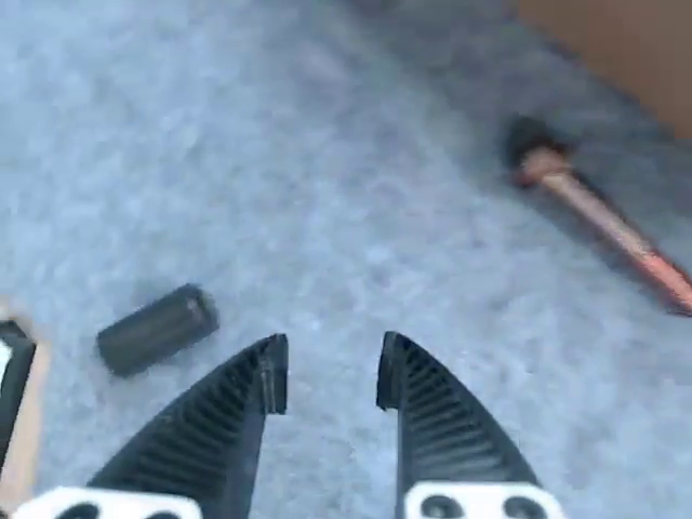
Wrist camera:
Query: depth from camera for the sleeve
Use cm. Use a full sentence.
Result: Looking through the camera, the sleeve is about 14.9 centimeters away.
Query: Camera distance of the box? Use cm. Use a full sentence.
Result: The depth at the box is 13.6 centimeters.
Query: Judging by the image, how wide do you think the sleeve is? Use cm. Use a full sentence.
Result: To fit around the sleeve, the fingers should spread 1.7 centimeters.
